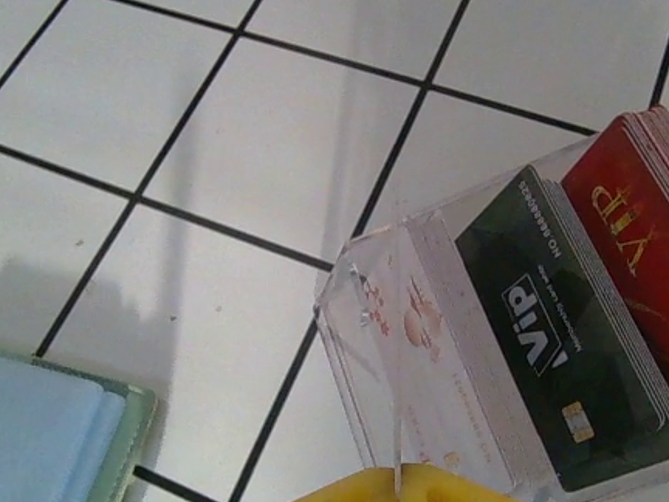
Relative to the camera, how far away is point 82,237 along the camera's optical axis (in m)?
0.274

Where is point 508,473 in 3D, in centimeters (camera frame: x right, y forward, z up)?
(4.9, 16.5, -6.2)

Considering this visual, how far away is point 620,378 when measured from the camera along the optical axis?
0.533ft

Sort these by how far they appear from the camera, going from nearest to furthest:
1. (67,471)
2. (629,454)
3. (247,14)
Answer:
1. (629,454)
2. (67,471)
3. (247,14)

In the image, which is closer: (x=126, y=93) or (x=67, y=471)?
(x=67, y=471)

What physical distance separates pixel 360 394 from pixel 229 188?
0.109 metres

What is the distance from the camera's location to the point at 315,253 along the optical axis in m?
0.257

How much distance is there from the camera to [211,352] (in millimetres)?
245

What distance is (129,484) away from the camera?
22.8cm

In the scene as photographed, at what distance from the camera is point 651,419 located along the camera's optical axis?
0.155m

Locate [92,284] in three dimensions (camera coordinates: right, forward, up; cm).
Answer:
(-10.1, 26.4, -1.4)

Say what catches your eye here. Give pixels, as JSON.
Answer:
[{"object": "clear box", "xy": [398, 346]}]

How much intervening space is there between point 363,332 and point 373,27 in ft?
0.517

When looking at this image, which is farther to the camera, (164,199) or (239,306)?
(164,199)

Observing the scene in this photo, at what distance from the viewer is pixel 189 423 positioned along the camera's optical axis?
9.20 inches

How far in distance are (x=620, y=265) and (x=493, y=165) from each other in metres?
0.099

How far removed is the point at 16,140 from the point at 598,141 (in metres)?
0.261

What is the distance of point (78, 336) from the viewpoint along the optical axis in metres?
0.255
